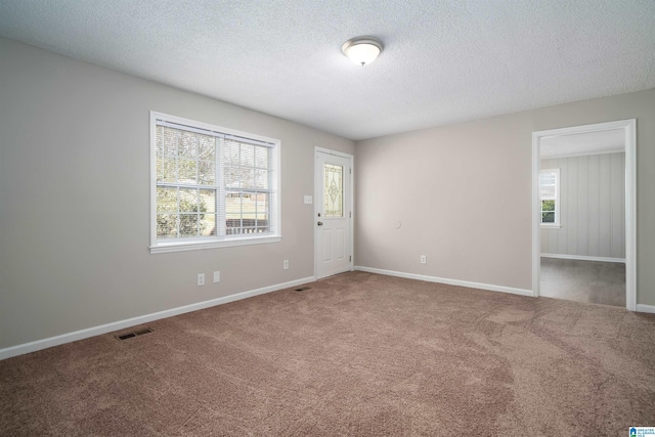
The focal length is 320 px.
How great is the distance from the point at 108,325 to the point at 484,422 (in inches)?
127

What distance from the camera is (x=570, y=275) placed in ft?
18.8

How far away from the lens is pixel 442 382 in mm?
2168

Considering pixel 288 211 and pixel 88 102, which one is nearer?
pixel 88 102

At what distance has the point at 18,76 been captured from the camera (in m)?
2.59

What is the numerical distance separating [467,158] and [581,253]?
16.8 ft

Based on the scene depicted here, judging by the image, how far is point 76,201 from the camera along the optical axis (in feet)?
9.45

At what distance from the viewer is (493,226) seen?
15.3 feet

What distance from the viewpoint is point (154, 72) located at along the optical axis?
3150 mm

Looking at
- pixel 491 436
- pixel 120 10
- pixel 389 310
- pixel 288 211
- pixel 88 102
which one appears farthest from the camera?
pixel 288 211

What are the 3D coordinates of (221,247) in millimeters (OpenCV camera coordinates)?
(-1323, 358, 3979)

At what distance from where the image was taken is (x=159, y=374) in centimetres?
228

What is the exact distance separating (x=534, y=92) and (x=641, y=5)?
5.21ft

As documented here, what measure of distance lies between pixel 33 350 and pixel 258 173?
9.66ft

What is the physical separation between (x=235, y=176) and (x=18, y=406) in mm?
2928

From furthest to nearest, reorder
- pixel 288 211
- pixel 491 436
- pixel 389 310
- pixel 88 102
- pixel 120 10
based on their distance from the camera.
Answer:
1. pixel 288 211
2. pixel 389 310
3. pixel 88 102
4. pixel 120 10
5. pixel 491 436

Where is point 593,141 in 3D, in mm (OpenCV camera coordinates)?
(5134, -1484, 6160)

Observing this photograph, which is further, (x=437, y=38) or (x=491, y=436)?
(x=437, y=38)

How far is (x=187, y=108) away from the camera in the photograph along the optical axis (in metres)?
3.66

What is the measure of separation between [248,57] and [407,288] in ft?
12.1

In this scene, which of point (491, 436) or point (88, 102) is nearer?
point (491, 436)

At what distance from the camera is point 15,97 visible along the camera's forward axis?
8.44 ft

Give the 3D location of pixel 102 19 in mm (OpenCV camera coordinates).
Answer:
(-1625, -1436, 2305)
